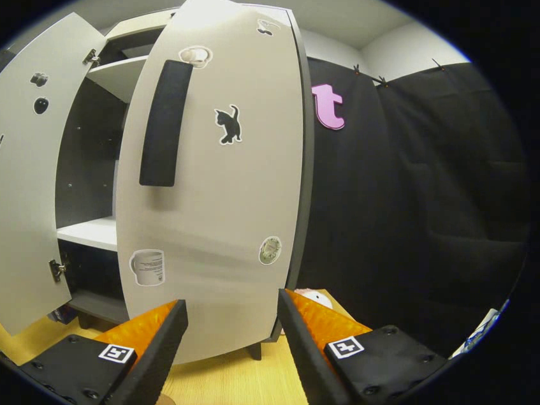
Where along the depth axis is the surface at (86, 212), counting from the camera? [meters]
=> Its depth is about 0.362 m.
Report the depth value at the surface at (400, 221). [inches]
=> 34.2 in from the camera.
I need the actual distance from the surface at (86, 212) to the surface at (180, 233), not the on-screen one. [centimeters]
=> Just about 40.0 cm.
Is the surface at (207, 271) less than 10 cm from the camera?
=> no
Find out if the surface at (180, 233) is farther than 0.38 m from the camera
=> no
